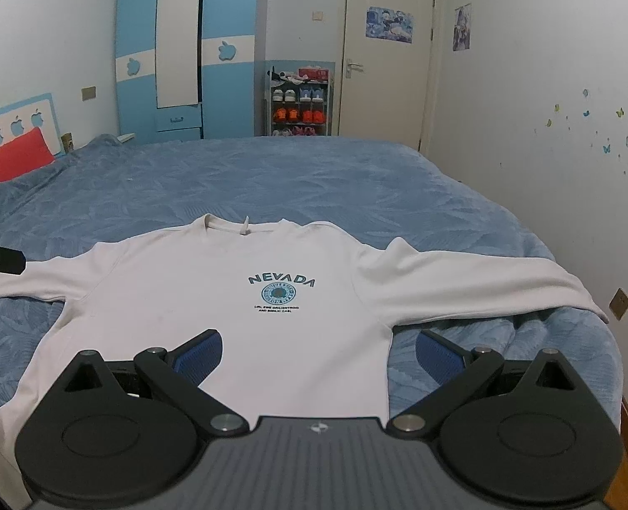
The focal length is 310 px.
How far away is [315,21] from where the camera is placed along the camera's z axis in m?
2.15

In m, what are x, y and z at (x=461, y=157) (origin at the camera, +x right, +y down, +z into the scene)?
(1.126, -0.759, 2.111)

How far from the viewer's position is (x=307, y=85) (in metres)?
2.36

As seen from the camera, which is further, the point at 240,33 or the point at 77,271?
the point at 240,33

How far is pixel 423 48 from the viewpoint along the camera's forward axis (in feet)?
7.57

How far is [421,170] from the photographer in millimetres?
859

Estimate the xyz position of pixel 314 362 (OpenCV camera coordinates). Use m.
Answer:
(0.000, 0.110, 0.303)

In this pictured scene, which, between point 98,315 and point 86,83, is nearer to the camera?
point 98,315

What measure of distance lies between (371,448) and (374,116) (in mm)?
2963

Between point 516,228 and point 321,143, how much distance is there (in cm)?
80.6

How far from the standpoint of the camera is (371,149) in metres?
1.07

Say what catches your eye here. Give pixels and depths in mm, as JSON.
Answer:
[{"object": "blue-white wardrobe", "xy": [184, 60], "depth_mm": 1804}, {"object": "shoe rack", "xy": [300, 105], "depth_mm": 2429}]

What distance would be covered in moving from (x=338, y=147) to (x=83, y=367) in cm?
113.0

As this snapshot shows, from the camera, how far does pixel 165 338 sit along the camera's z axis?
0.32 meters

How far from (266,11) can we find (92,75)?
1.51m

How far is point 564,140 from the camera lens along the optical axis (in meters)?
1.04

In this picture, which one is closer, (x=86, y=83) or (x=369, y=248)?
(x=369, y=248)

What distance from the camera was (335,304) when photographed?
38.1cm
